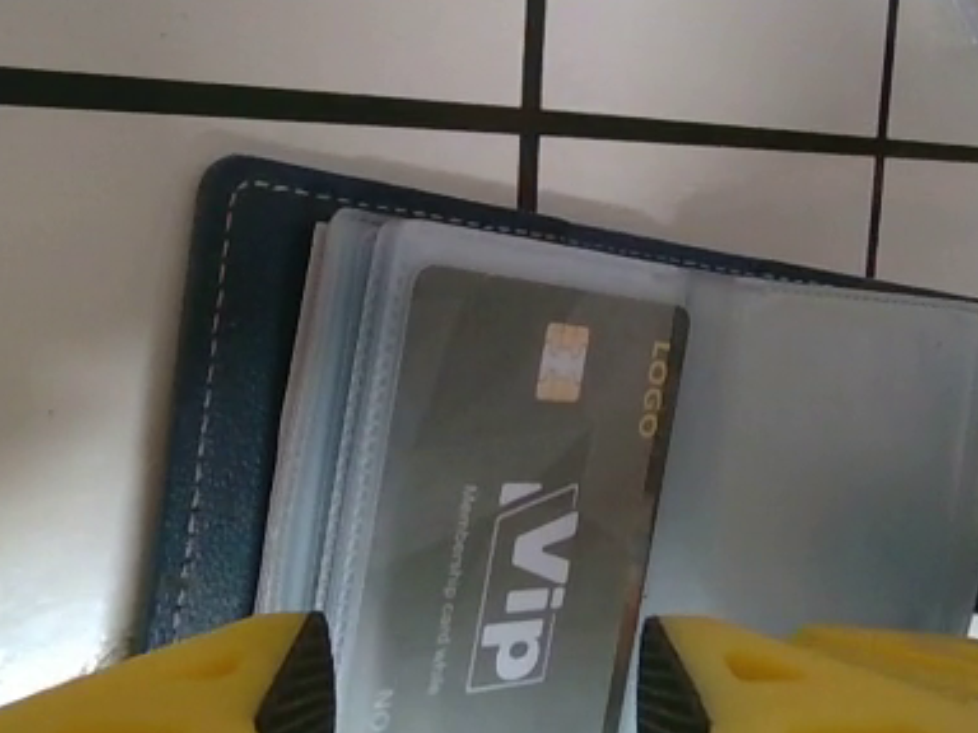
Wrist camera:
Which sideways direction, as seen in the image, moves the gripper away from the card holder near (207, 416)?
right
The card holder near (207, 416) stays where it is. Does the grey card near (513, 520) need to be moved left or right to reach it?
left
